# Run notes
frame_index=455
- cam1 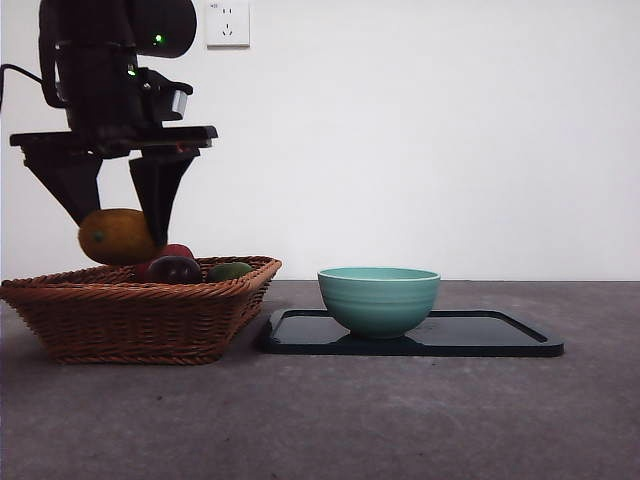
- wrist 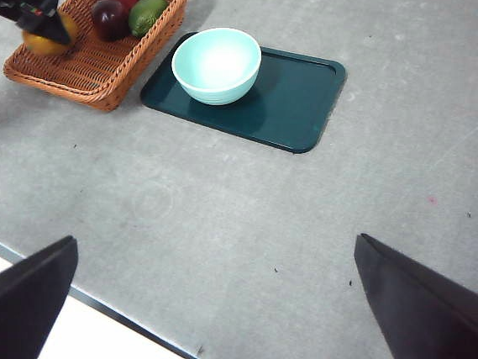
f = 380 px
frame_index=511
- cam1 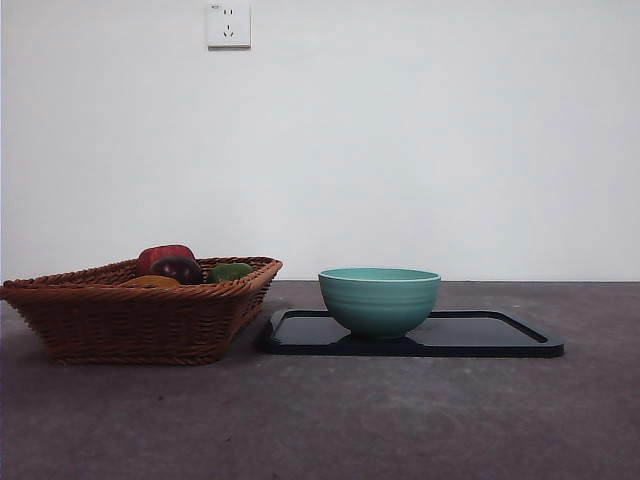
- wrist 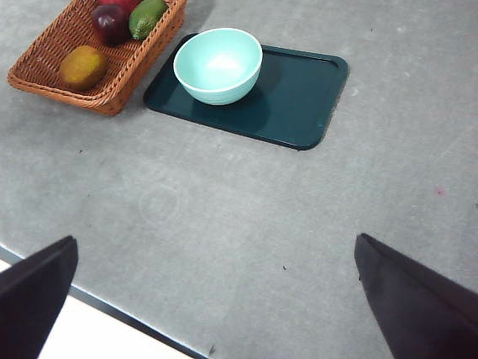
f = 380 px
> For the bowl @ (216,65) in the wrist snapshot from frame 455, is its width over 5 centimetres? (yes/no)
yes
